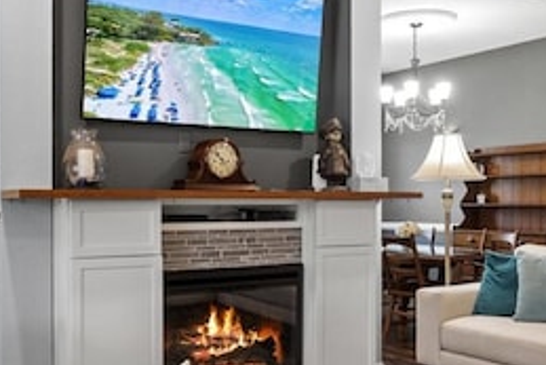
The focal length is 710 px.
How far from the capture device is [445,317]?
398 centimetres

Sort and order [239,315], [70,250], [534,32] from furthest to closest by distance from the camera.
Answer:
[534,32] → [239,315] → [70,250]

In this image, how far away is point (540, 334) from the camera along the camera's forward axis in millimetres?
3503

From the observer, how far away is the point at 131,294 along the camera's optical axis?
3278 mm

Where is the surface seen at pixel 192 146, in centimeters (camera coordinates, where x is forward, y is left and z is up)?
(394, 45, 19)

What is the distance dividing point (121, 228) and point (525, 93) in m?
5.70

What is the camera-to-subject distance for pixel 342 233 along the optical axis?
401 cm

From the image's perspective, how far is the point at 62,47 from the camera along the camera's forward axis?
3.53 m

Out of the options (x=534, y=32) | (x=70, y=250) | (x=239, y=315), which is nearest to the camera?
(x=70, y=250)

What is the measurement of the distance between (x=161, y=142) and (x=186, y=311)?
3.09 feet

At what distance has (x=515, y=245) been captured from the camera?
6834 millimetres

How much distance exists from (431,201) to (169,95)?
5.44 metres

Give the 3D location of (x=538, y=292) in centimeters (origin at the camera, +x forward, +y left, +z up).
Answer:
(381, -138, -58)

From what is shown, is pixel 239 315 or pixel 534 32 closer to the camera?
pixel 239 315

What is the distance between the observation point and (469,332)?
376cm

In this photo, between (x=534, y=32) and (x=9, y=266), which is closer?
(x=9, y=266)

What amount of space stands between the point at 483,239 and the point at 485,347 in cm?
334

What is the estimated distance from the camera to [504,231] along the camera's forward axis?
25.0ft

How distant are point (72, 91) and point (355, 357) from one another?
2131 mm

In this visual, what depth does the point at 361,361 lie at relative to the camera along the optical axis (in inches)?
161

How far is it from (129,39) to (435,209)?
18.6 feet

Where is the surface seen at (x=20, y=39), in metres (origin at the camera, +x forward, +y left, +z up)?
(3.24, 1.17, 0.66)

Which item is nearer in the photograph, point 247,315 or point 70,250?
point 70,250
